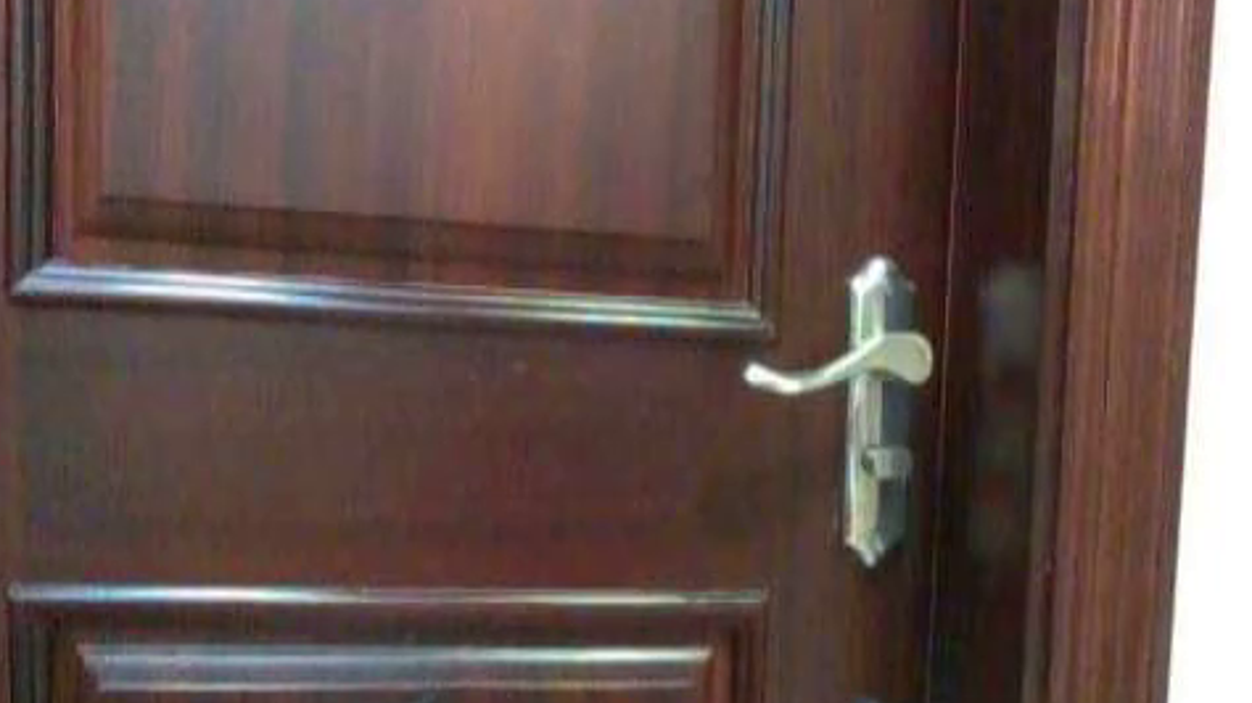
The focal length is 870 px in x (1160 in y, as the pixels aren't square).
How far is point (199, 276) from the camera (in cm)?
50.6
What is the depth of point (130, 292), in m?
0.500
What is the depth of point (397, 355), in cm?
52.5
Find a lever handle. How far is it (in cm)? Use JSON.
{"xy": [899, 355], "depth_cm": 52.5}
